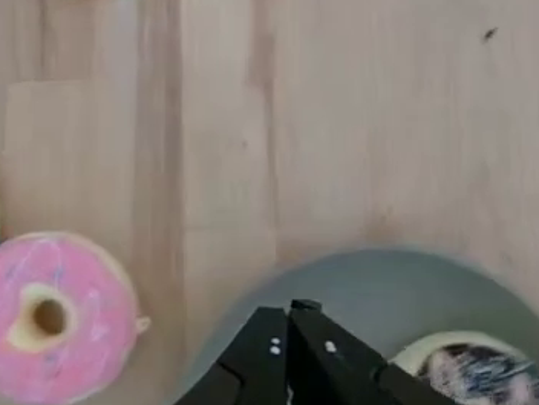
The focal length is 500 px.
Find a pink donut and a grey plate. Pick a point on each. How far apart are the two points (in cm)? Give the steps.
Pink donut: pixel (52, 324), depth ≈ 23.9 cm
Grey plate: pixel (395, 293), depth ≈ 24.6 cm
Difference in the image plane ≈ 16.9 cm
Depth difference = 24.6 − 23.9 = 0.7 cm
Total distance = √(difference in the image plane² + depth difference²) = √(16.9² + 0.7²) = 16.9 cm
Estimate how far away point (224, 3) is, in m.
0.258
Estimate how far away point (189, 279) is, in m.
0.252
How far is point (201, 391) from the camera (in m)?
0.066
